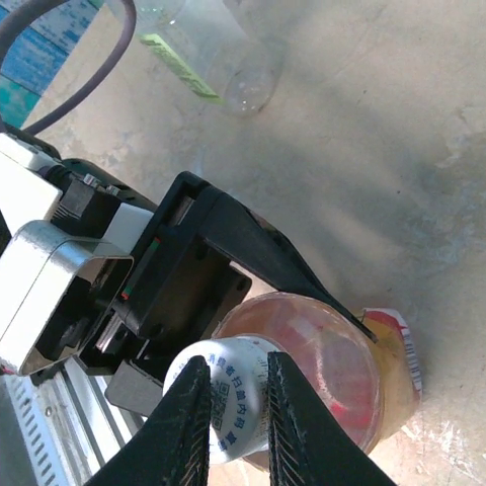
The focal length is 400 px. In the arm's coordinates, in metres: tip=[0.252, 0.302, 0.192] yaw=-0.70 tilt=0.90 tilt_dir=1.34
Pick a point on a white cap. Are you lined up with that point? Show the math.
White cap: pixel (237, 359)
Spot straight below the gripper: (244, 375)
Error right in the image ≈ -0.003 m
Error up in the image ≈ 0.003 m
Image right, in the arm's axes = (cos(yaw), sin(yaw)) = (cos(-0.70), sin(-0.70)) = (0.765, -0.644)
Image up, in the arm's axes = (-sin(yaw), cos(yaw)) = (0.644, 0.765)
Move = error right · image right + error up · image up = -0.003 · (0.765, -0.644) + 0.003 · (0.644, 0.765) = (0.000, 0.004) m
New position = tip + move = (0.252, 0.302) + (0.000, 0.004) = (0.252, 0.306) m
Distance to move = √(0.000² + 0.004²) = 0.004 m
Lined up (within 0.02 m)? 0.004 < 0.02, so yes
